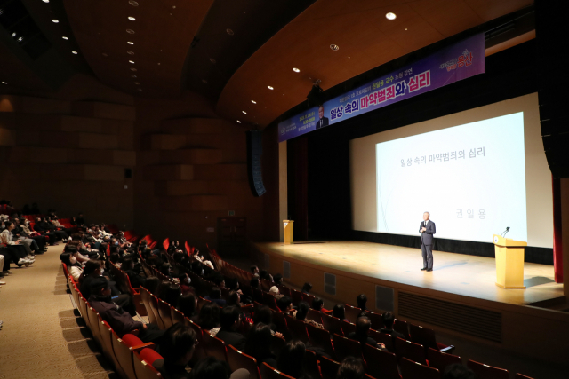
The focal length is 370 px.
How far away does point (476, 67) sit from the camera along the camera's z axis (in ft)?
16.8

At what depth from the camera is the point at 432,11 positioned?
488 centimetres

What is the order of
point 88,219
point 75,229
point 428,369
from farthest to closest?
point 88,219, point 75,229, point 428,369

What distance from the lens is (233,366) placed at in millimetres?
2236

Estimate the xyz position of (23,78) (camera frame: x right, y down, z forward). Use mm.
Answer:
(-7793, -3319, 11031)

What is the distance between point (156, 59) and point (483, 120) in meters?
7.65

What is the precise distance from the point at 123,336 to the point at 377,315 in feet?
9.20

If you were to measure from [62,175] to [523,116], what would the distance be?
13.0 metres

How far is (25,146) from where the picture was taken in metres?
11.8

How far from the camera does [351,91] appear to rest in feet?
23.8

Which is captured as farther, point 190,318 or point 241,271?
point 241,271

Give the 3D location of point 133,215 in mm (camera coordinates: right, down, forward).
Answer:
(-5476, 937, 13422)

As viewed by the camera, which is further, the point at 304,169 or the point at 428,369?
the point at 304,169

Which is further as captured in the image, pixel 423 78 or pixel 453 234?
pixel 453 234

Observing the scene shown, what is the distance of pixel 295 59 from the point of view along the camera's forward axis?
6852 mm

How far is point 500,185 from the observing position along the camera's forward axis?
7449mm

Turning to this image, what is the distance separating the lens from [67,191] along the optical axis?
12.4 metres

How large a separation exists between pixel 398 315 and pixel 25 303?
4.96 m

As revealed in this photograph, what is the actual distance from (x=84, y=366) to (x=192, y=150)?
1109 centimetres

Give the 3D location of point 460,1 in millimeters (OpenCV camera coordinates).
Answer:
(2200, -2362, 4629)

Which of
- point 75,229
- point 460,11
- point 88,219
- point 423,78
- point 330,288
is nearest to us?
point 460,11

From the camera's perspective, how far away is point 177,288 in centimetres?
359

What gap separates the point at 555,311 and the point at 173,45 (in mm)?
8014
